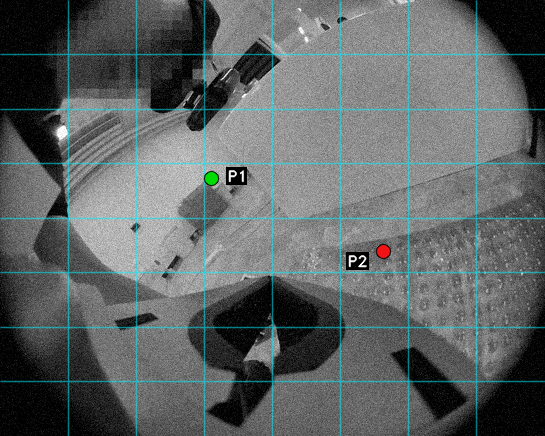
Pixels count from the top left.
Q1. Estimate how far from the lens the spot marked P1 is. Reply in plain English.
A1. The spot marked P1 sits 3151 millimetres from the camera.

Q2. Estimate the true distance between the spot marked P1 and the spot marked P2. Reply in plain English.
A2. The spot marked P1 and the spot marked P2 are 3620 millimetres apart.

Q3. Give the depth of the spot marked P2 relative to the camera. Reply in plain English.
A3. Along the camera's viewing axis, the spot marked P2 is 295 millimetres out.

